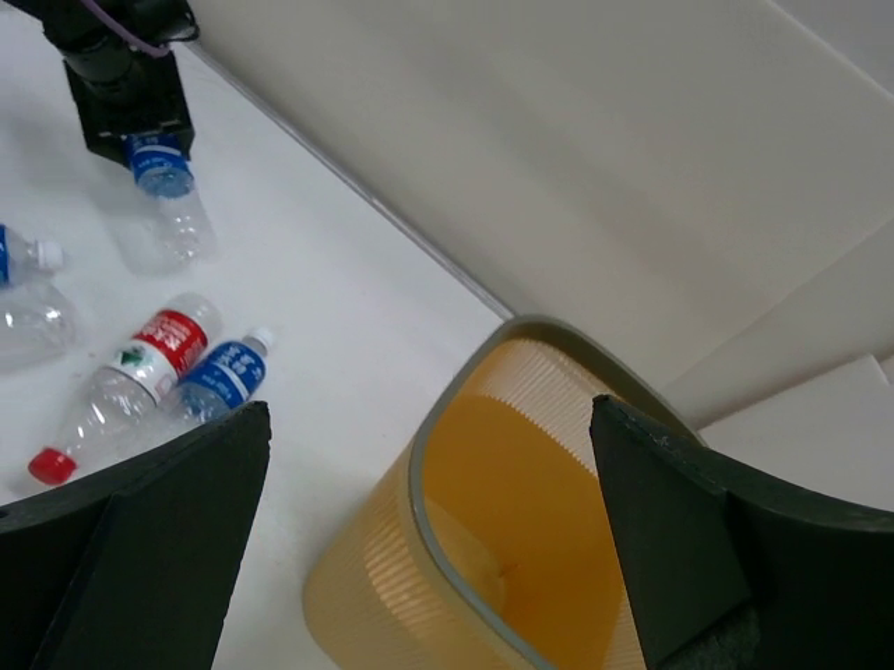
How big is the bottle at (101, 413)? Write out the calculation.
Actual size ≈ 23.3 cm
Edges: (36, 478), (210, 305)
Size in the image = sqrt((210 - 36)^2 + (478 - 305)^2) = 245 px
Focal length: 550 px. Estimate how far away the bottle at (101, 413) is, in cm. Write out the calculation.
Distance = focal length * actual size / size in the image = 550 * 23.3 / 245 = 52.3 cm
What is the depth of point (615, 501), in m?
0.128
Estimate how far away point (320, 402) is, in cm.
65.8
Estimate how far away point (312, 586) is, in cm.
50.2
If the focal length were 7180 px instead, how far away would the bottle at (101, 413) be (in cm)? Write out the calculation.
Distance = focal length * actual size / size in the image = 7180 * 23.3 / 245 = 682.8 cm
